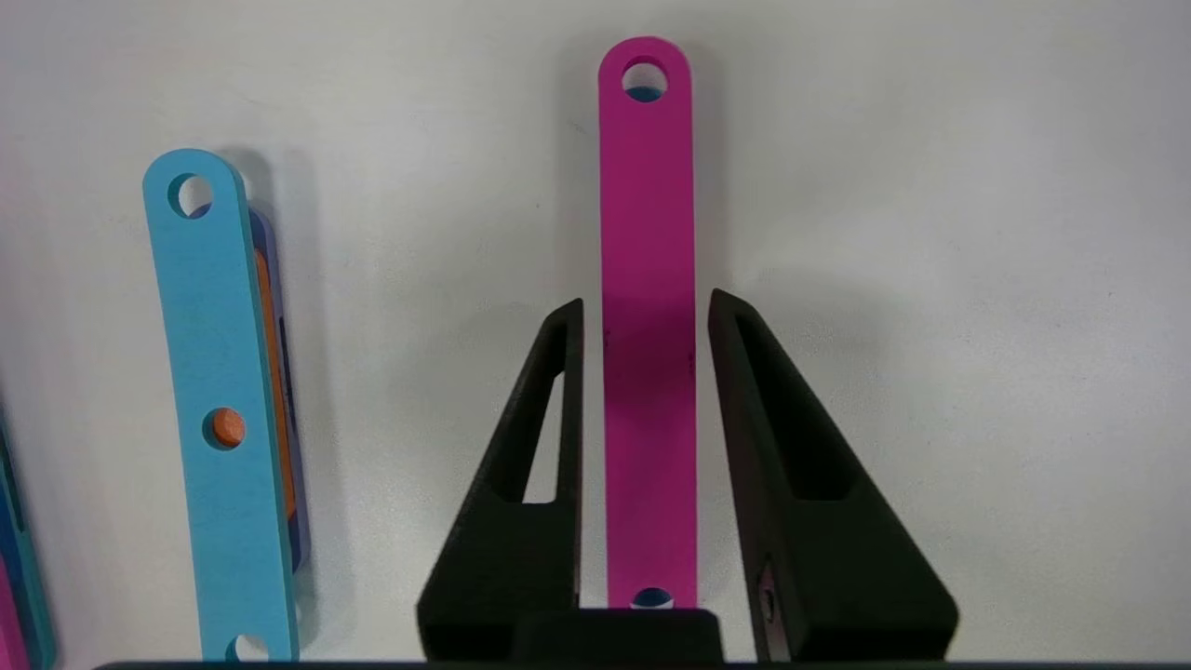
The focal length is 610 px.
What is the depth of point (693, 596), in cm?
12.8
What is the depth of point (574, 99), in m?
0.137
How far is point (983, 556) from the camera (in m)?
0.137
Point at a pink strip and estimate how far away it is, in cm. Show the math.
Location: (647, 156)
Endpoints: (644, 37), (654, 587)
Apparent size = sqrt((654 - 644)^2 + (587 - 37)^2) = 550 px
Actual size: about 11.5 cm
Distance from the camera = focal length * actual size / apparent size = 610 * 11.5 / 550 = 12.8 cm
